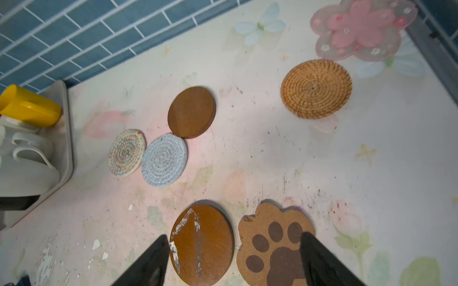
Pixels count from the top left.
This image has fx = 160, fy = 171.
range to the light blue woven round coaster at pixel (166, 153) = 13 inches
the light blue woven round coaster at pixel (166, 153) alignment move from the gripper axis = left 5 inches; down 3 inches
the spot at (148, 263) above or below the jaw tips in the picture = below
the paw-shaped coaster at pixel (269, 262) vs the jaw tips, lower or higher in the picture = lower
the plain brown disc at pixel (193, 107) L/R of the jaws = left
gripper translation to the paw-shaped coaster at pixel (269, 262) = right 2 inches; down 6 inches; forward 3 inches
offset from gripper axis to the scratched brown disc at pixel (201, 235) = left 2 inches; down 6 inches
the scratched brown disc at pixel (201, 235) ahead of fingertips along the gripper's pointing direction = 4 inches
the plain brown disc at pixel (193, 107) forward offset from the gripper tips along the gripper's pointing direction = 11 inches
